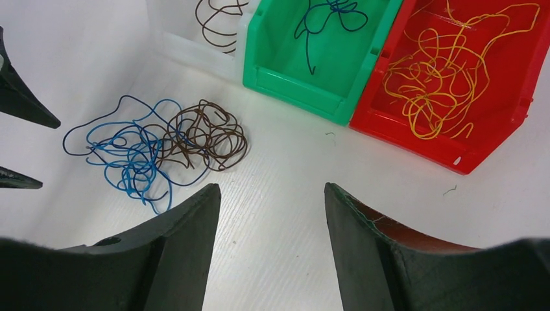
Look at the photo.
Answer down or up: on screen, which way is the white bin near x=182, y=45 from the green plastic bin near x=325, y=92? up
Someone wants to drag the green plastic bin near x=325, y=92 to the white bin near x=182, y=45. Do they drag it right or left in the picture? left
